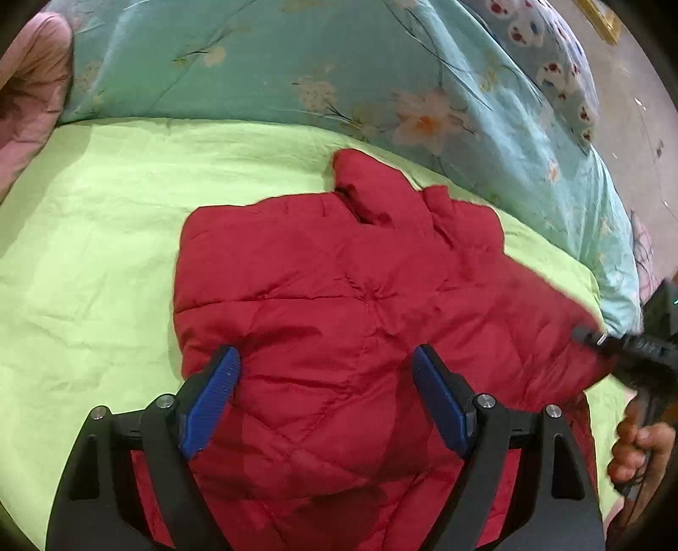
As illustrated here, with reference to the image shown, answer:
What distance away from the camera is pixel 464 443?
6.3 centimetres

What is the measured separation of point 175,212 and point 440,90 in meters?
0.336

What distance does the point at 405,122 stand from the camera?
29.0cm

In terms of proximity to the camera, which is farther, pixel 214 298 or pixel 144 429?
pixel 214 298

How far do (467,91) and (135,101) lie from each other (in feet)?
1.452

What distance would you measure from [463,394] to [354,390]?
0.056m

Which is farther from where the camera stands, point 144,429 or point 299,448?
point 299,448

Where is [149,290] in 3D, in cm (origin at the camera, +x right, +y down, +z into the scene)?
(-14.1, 1.0, 17.4)

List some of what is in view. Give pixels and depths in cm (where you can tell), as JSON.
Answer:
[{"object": "blue flowered quilt", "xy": [263, 64], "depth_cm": 22.3}, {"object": "green sheet", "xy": [93, 237]}]

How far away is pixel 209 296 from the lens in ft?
0.437

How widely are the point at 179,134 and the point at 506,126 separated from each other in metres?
0.460

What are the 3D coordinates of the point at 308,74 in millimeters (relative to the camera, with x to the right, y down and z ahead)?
(-22, -239, 240)

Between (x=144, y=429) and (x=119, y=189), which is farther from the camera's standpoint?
(x=119, y=189)

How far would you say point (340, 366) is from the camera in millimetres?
121

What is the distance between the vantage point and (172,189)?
0.224 m

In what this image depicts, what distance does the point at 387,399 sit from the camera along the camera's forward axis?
0.395ft

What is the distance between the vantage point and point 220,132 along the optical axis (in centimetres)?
26.6

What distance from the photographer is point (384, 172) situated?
268mm
